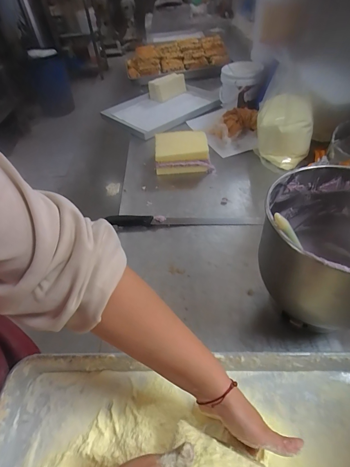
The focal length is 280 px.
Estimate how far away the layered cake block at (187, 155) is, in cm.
82.3
